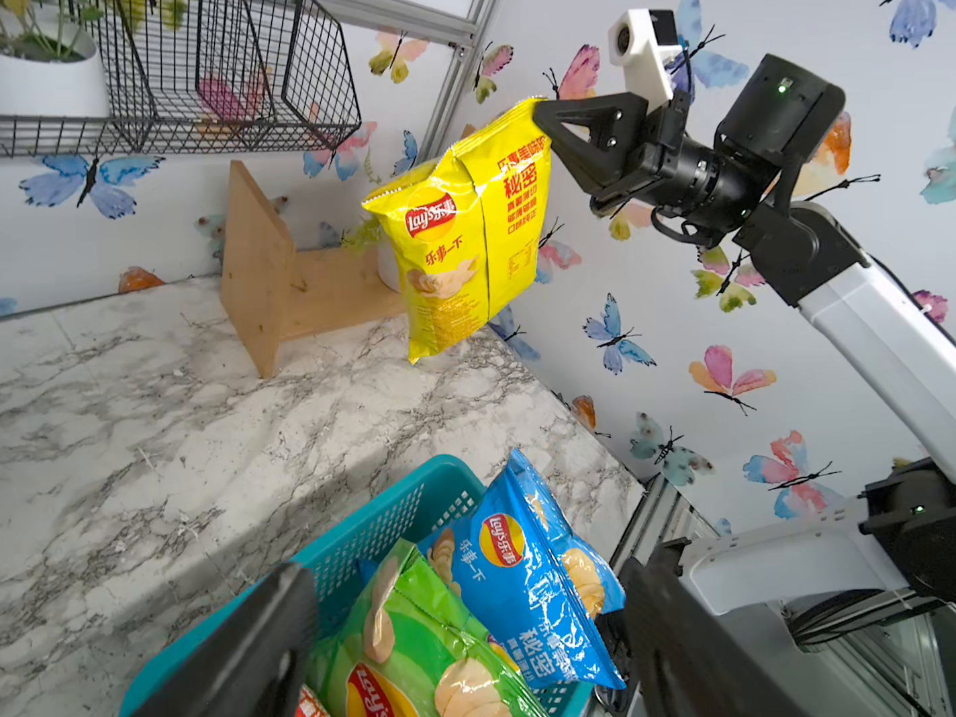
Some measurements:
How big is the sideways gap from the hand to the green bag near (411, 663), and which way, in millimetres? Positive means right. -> -40
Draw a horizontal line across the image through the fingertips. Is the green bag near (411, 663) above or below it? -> Below
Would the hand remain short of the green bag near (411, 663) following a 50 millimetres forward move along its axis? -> Yes
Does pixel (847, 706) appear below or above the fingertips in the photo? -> Below
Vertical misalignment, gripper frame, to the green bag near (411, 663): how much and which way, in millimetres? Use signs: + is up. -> -249
